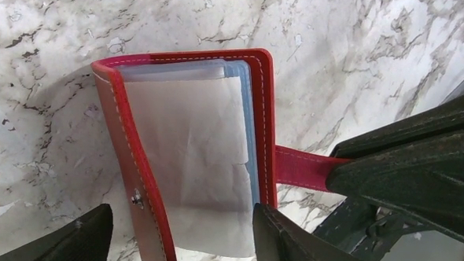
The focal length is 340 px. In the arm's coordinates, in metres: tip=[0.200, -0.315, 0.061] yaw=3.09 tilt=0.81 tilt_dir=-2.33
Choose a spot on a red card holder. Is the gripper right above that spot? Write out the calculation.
Red card holder: pixel (300, 168)
Going straight down, the gripper lands at: (176, 207)
Offset right in the picture ≈ 0.042 m
Offset up in the picture ≈ 0.019 m
Picture right, in the arm's axes = (cos(yaw), sin(yaw)) = (cos(3.09), sin(3.09)) = (-0.999, 0.052)
Picture up, in the arm's axes = (-sin(yaw), cos(yaw)) = (-0.052, -0.999)
Move = offset right × picture right + offset up × picture up = 0.042 × (-0.999, 0.052) + 0.019 × (-0.052, -0.999) = (-0.043, -0.017) m
New position = tip + move = (0.200, -0.315) + (-0.043, -0.017) = (0.157, -0.332) m
Distance to move = √((-0.043)² + (-0.017)²) = 0.046 m
Lined up (within 0.02 m)? 0.046 ≥ 0.02, so no
